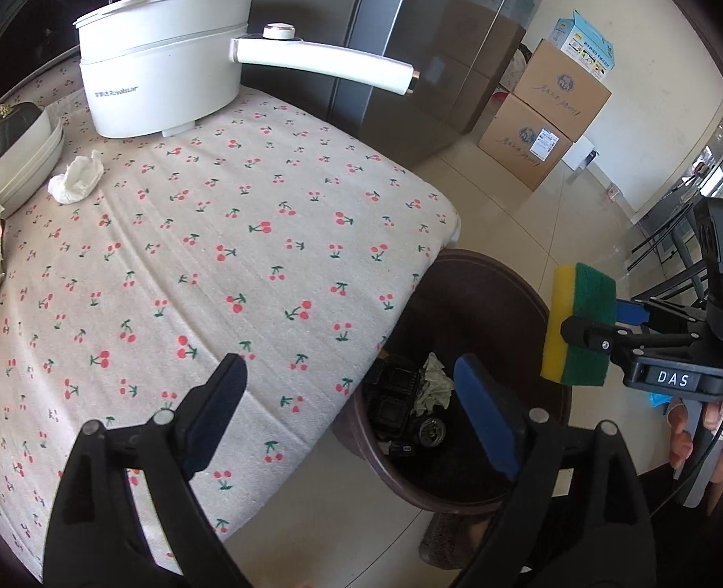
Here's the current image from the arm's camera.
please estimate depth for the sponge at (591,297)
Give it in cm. around 16.1cm
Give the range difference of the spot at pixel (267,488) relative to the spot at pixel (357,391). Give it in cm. around -6.7cm
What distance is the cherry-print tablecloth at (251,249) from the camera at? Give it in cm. around 19.1cm
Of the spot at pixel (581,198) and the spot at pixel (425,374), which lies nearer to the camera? the spot at pixel (425,374)
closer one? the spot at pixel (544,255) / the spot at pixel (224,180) the spot at pixel (224,180)
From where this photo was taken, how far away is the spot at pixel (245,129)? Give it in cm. around 26.1cm
